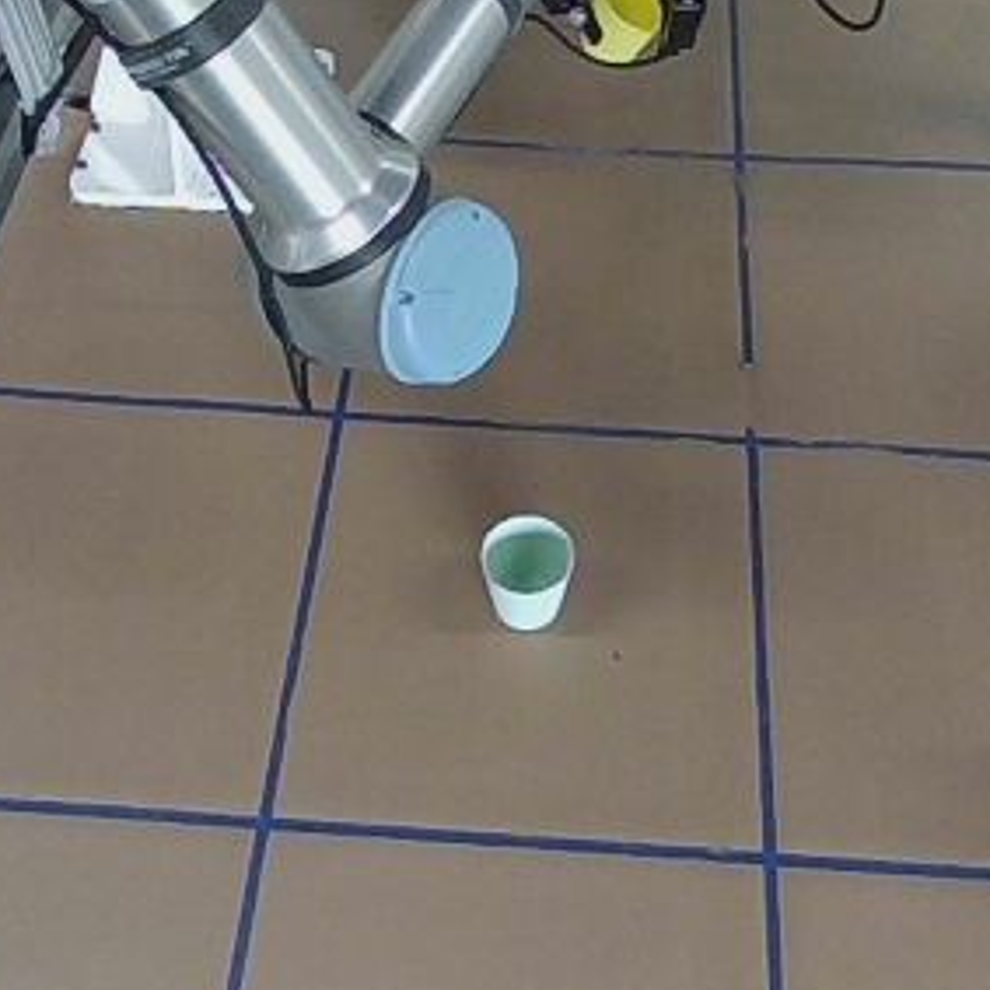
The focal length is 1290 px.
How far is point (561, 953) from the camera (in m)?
0.964
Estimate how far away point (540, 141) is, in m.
1.478
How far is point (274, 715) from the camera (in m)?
1.076
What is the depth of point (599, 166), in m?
1.456
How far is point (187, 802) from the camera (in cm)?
103.0
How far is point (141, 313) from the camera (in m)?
1.328
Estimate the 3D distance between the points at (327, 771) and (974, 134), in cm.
103.2
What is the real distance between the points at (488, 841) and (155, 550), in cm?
40.1
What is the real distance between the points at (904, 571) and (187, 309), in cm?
74.9
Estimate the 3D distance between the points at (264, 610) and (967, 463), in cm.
66.7
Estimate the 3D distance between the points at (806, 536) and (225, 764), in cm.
54.7
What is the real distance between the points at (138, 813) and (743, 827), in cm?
48.0
